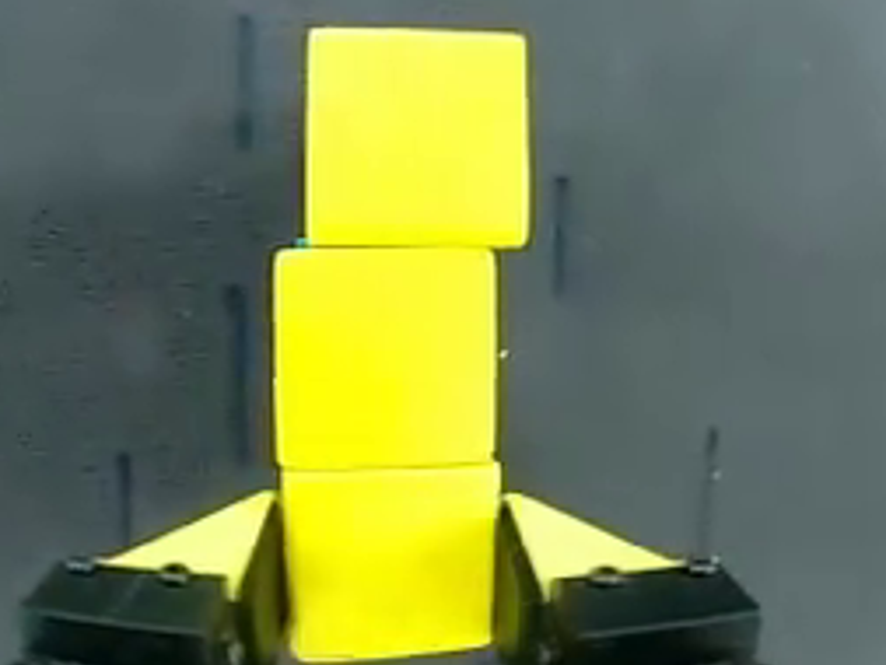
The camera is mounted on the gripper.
### How broad is the small yellow cube at (390, 369)?
3.0 cm

### how far away is the small yellow cube at (390, 369) from the camera in this shot
10.0 cm

